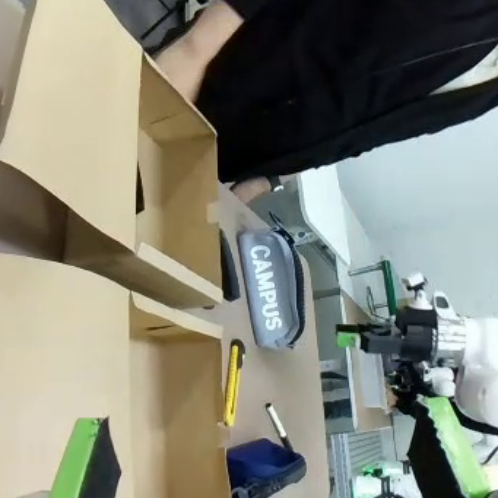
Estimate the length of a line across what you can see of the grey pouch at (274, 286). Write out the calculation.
True size ~ 21.2 cm
Edges: (265, 230), (285, 347)
Size in pixels = sqrt((285 - 265)**2 + (347 - 230)**2) = 119 px
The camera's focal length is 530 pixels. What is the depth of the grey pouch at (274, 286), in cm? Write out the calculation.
Distance from the camera = focal length * true size / size in pixels = 530 * 21.2 / 119 = 94.4 cm
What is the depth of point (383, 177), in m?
3.16
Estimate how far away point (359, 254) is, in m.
2.31
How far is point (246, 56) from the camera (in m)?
0.80
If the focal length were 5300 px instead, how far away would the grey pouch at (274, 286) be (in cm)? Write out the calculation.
Distance from the camera = focal length * true size / size in pixels = 5300 * 21.2 / 119 = 944.2 cm
